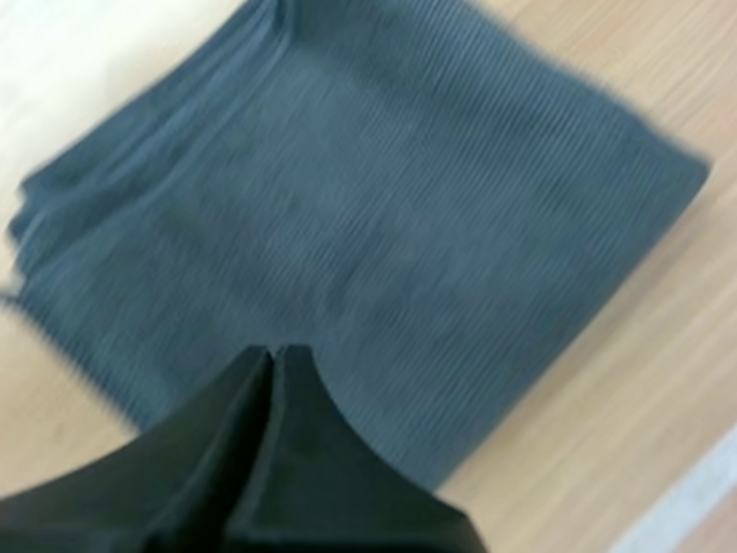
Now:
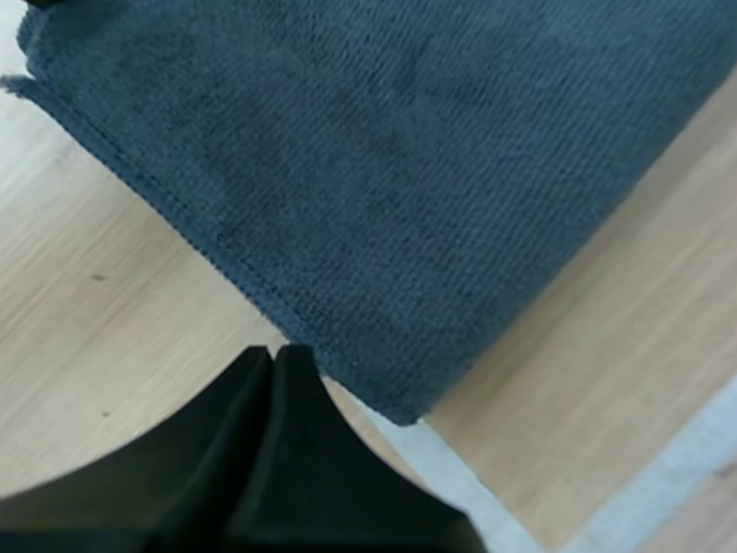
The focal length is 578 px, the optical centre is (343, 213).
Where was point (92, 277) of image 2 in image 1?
[45, 434]
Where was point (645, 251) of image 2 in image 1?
[533, 452]
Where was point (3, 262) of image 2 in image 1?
out of view
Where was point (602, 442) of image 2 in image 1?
out of view
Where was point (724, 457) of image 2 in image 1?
out of view
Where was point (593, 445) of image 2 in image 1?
out of view
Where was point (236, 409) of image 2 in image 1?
on the gripper
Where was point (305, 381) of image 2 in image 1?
on the gripper
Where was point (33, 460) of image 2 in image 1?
out of view
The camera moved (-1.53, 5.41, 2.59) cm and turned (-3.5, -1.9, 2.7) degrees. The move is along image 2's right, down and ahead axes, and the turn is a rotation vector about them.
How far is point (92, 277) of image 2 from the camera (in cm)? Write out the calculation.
Same point in image 1: (45, 434)
Lens distortion: small
Without the rotation = (45, 434) rotated by (3.5, 1.9, -2.7) degrees = (84, 404)
Shift in y = 404 - 277 = 127 px
Pixels from centre = 404 - 213 = 191 px
Depth = (focal length · move down - pixels from centre · move ahead) / shift = (578 · 5.41 - 191 · 2.59) / 127 = (3126.98 - 494.69) / 127 = 2632.29 / 127 = 20.7 cm
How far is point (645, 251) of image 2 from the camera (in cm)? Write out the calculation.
Same point in image 1: (533, 452)
Lens distortion: small
Without the rotation = (533, 452) rotated by (3.5, 1.9, -2.7) degrees = (560, 405)
Shift in y = 405 - 251 = 154 px
Pixels from centre = 405 - 213 = 192 px
Depth = (focal length · move down - pixels from centre · move ahead) / shift = (578 · 5.41 - 192 · 2.59) / 154 = (3126.98 - 497.28) / 154 = 2629.7 / 154 = 17.1 cm
